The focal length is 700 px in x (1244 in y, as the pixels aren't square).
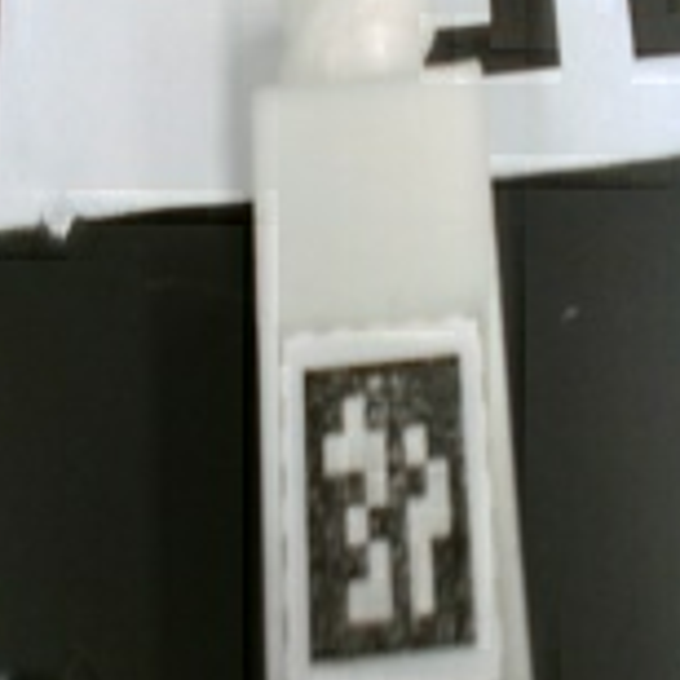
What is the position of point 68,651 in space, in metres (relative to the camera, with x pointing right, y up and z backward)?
(-0.042, -0.027, -0.108)

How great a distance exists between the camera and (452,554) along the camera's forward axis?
81 mm

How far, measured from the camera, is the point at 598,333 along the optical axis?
0.12m

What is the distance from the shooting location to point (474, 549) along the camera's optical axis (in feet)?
0.27

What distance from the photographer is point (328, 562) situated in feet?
0.27

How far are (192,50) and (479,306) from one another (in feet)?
0.21

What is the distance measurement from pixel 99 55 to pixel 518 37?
7.5 centimetres

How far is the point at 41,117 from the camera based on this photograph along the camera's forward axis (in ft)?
0.40

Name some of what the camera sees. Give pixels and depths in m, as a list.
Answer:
- marker board (143, 72): 0.124 m

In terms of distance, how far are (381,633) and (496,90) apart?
0.217 ft

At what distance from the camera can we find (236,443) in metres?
0.11

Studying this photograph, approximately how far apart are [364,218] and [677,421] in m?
0.06

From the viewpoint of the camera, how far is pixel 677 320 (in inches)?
4.58

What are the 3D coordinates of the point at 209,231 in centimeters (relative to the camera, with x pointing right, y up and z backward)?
(-2.2, 1.0, -11.9)

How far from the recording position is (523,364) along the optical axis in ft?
0.38

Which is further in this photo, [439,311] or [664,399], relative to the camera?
[664,399]

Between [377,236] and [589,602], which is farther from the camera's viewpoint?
[589,602]
